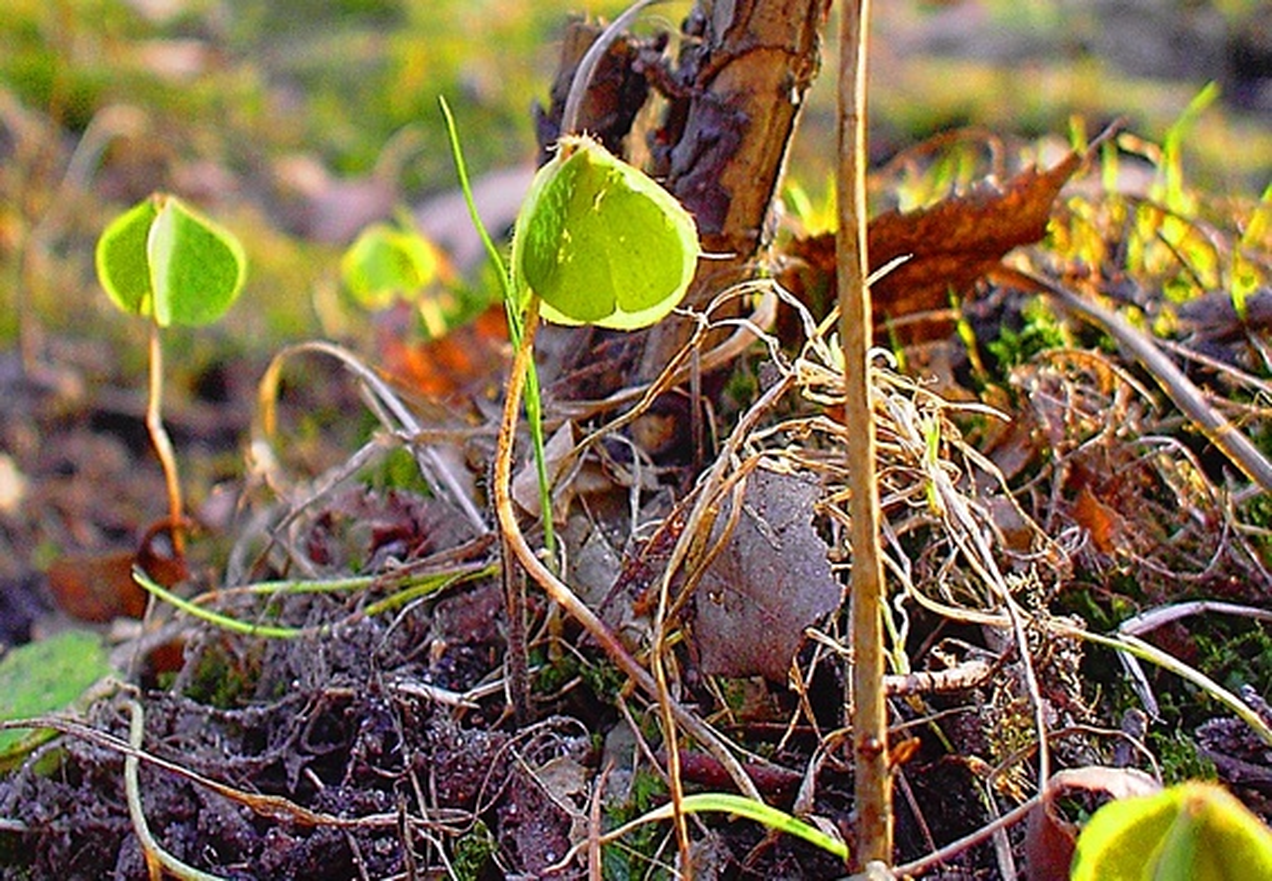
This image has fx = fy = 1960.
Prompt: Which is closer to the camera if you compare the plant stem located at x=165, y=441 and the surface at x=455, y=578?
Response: The surface at x=455, y=578

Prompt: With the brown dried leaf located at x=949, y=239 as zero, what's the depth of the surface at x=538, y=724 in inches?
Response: -0.9 inches

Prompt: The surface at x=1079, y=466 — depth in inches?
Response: 6.5 inches

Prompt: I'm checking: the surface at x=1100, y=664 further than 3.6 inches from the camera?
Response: Yes

